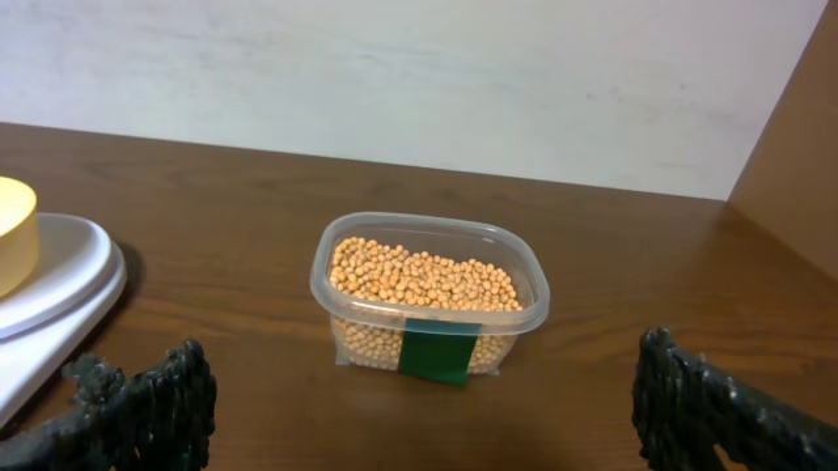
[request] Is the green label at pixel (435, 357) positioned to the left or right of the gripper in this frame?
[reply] The answer is right.
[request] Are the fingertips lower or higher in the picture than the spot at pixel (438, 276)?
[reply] The fingertips are lower in the picture.
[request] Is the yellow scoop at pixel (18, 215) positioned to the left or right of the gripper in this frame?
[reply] The answer is left.
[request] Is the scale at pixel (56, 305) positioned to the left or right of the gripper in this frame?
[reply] The answer is left.
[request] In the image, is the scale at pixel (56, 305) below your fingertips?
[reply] No.
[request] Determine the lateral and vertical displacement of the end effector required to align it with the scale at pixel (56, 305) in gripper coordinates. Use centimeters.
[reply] In the gripper's frame, pointing the fingers straight at the scale at pixel (56, 305) calls for a shift of 23.0 cm left and 8.2 cm down.
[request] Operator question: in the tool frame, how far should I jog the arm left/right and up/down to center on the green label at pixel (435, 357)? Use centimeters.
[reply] Move the gripper 1.2 cm right and 11.7 cm down.
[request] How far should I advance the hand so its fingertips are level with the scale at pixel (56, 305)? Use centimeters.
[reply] Approximately 15.2 cm.
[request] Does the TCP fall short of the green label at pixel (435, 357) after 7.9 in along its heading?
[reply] no
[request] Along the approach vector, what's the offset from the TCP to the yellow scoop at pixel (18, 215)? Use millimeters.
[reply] That'd be 168 mm.
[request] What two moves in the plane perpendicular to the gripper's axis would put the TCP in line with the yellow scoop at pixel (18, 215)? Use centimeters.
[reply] It's 24.6 cm left and 2.7 cm down.
